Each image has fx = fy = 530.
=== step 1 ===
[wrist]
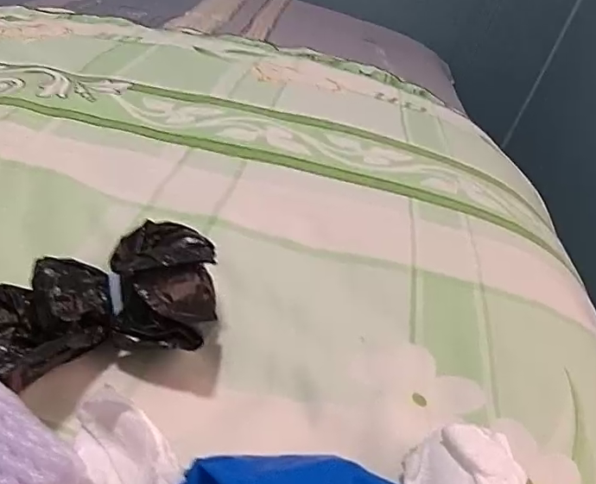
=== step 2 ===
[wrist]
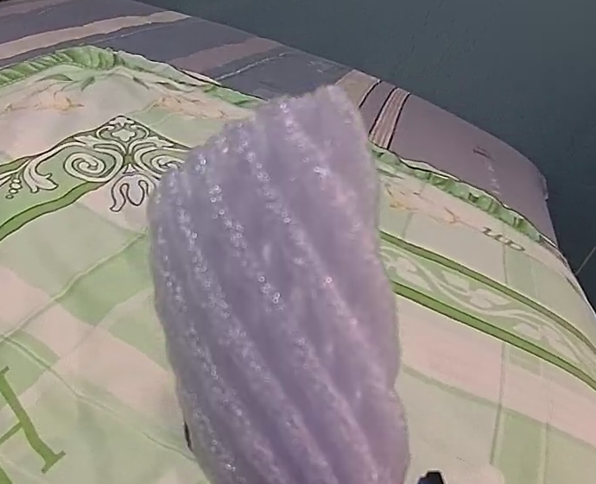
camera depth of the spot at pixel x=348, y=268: 3.0 inches.
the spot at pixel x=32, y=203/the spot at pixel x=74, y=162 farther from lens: The spot at pixel x=74, y=162.
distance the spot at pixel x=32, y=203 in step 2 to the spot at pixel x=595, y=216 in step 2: 64.8 inches.
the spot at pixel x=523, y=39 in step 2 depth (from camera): 56.8 inches.
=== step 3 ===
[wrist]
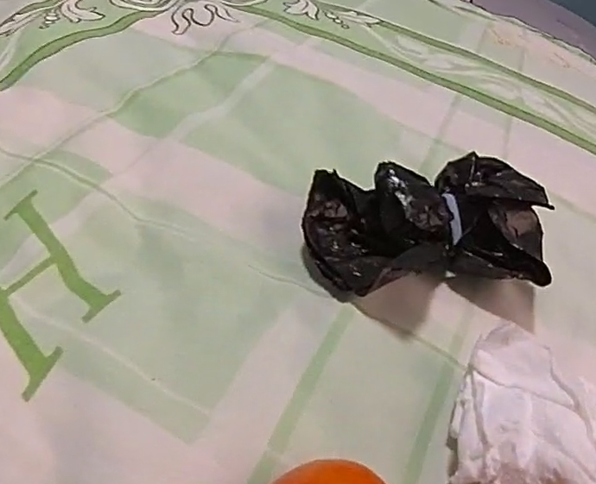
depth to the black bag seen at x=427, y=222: 8.4 inches.
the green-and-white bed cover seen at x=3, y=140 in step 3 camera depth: 9.7 inches.
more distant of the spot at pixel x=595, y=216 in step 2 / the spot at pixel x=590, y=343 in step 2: The spot at pixel x=595, y=216 in step 2.
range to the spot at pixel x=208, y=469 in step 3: 5.4 inches.
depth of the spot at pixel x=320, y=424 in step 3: 6.2 inches.
